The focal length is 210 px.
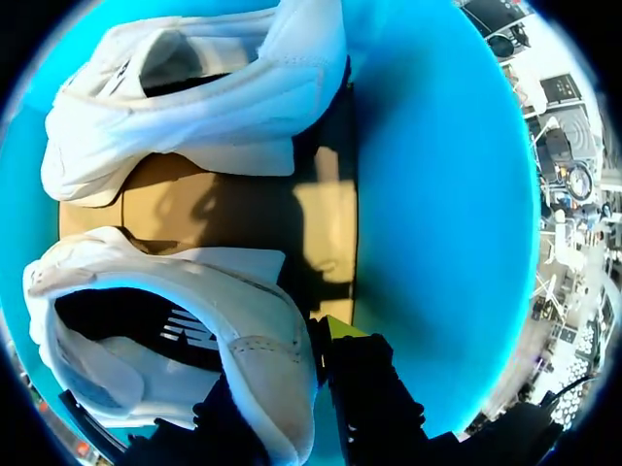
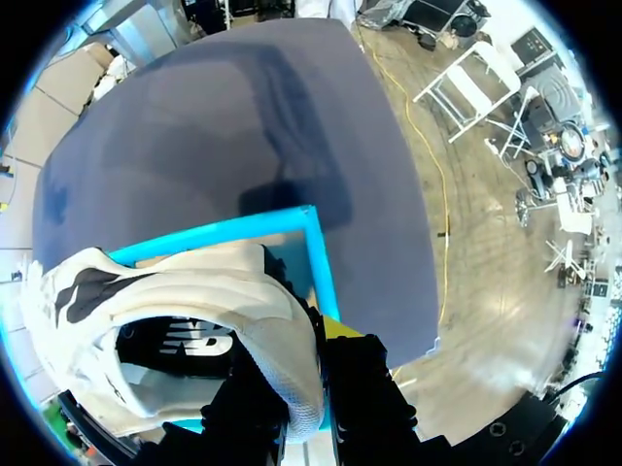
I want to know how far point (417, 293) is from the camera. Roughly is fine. 14 inches.
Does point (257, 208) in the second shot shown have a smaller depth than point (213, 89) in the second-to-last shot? No.
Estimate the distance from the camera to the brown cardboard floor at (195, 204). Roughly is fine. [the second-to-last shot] 6 inches.
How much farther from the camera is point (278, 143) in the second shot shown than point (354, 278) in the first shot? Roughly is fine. 7 inches.
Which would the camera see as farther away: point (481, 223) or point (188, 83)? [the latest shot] Point (481, 223).
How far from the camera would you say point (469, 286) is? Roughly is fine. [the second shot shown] 47 inches.
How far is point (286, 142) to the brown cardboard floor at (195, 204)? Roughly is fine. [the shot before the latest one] 3 inches.
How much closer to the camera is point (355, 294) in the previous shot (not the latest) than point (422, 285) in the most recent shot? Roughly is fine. 7 inches.
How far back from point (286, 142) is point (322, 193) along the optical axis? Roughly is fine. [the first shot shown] 2 inches.
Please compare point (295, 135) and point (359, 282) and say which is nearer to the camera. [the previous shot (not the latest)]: Point (295, 135).
